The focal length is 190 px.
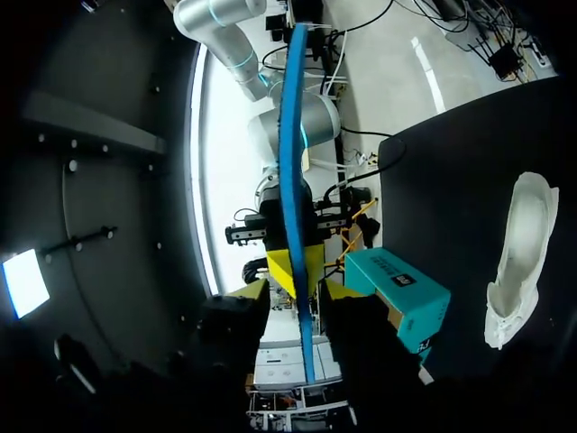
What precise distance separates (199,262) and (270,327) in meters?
1.78

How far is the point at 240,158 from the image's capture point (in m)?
2.95

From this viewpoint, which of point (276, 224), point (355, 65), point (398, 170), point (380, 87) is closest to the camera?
point (276, 224)

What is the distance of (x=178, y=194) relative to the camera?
2.71 meters

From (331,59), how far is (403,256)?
3415 millimetres

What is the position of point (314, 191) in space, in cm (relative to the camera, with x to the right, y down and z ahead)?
(36.4, -35.2, 315.8)

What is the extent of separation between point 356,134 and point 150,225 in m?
3.44

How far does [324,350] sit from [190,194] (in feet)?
11.25

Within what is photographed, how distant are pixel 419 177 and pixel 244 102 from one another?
10.551ft

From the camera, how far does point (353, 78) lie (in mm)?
2077

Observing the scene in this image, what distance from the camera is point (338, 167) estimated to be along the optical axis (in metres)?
3.04

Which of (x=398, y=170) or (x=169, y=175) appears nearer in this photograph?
(x=398, y=170)

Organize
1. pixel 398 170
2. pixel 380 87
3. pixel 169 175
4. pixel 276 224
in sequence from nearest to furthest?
pixel 276 224 → pixel 398 170 → pixel 380 87 → pixel 169 175

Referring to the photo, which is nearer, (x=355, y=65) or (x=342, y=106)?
(x=355, y=65)

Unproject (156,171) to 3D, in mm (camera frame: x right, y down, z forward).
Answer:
(-2311, -695, 2576)

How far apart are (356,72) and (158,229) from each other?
153.16 inches

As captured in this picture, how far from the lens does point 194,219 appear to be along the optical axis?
2.75m

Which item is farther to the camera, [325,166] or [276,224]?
[325,166]

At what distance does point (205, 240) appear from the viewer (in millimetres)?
2899

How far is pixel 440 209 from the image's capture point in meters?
0.36

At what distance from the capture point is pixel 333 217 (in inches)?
8.42

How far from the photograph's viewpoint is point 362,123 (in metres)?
2.18

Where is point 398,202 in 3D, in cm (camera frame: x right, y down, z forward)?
(34.5, -3.3, 54.7)
